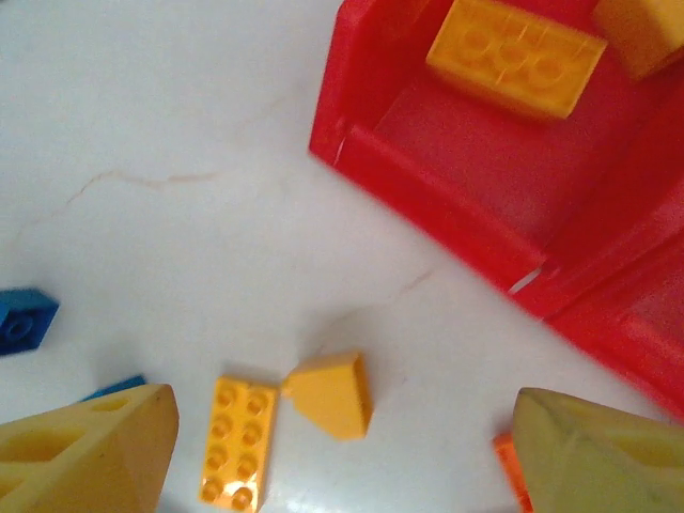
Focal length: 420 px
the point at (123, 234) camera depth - 23.1 cm
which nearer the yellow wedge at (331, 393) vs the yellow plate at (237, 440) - the yellow wedge
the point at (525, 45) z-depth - 17.1 cm
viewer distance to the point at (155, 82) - 23.0 cm
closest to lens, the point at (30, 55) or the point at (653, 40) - the point at (653, 40)
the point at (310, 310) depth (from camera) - 21.2 cm
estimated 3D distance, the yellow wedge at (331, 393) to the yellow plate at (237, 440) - 6.5 cm
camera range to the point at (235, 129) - 22.1 cm
